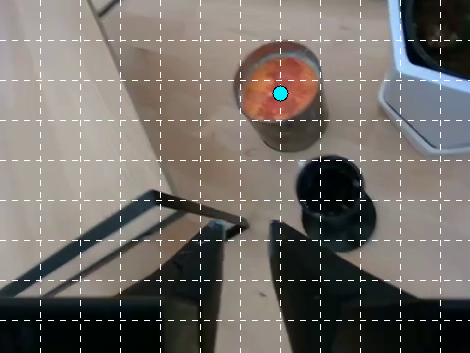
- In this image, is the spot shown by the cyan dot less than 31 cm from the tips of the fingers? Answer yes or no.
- yes
